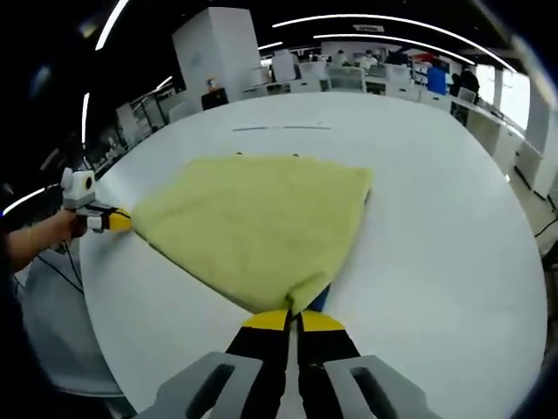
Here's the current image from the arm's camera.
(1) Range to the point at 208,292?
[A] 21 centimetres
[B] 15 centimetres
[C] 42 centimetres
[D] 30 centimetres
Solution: B
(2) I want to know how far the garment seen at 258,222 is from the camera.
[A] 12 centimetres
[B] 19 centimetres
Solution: B
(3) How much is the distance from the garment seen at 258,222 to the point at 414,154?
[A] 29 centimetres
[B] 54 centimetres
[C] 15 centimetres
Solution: A
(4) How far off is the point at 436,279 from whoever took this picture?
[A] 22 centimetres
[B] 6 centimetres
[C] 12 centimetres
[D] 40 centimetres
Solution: C
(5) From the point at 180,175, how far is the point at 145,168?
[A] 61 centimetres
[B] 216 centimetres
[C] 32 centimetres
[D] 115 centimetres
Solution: C
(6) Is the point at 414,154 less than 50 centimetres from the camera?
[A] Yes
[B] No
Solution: A
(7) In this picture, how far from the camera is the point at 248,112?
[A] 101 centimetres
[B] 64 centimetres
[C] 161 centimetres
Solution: B
